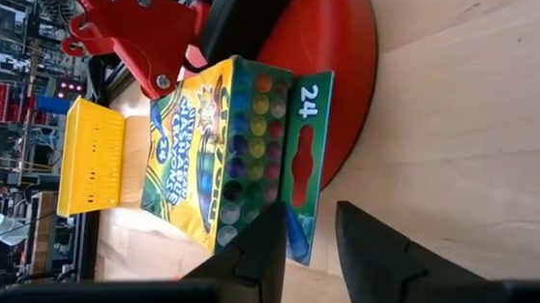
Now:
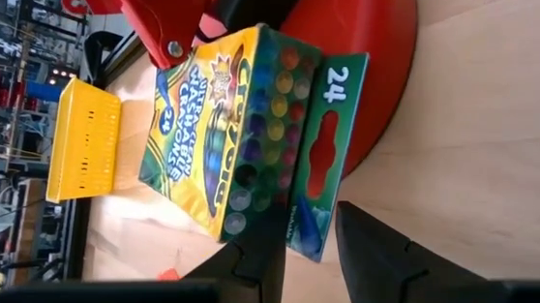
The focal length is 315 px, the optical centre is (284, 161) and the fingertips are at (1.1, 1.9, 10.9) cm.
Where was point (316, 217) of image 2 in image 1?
[302, 223]
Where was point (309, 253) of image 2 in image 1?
[298, 257]
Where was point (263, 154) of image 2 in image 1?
[248, 170]
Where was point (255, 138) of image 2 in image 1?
[239, 157]
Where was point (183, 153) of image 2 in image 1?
[179, 178]
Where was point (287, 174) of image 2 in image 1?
[273, 187]
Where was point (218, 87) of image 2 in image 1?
[205, 115]
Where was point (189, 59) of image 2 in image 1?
[177, 91]
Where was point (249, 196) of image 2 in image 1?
[238, 210]
